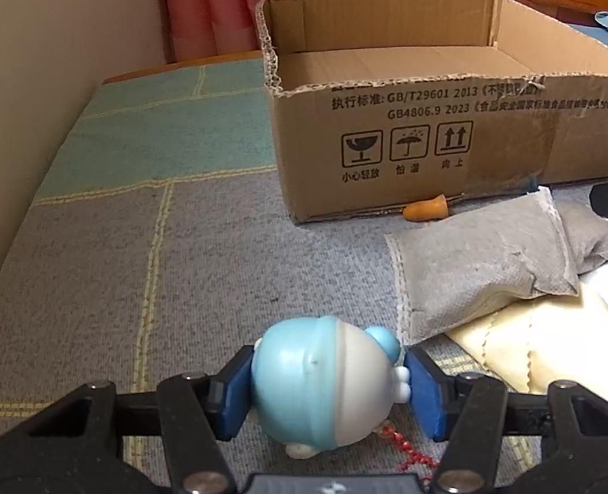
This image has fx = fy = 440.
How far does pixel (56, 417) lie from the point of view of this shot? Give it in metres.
About 0.078m.
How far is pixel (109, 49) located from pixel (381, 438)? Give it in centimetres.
About 52.3cm.
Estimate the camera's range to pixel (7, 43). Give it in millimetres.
About 246mm.
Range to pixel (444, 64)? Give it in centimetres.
About 36.2cm.
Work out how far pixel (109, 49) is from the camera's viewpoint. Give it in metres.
About 0.462m.
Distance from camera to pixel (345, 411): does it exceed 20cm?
No.
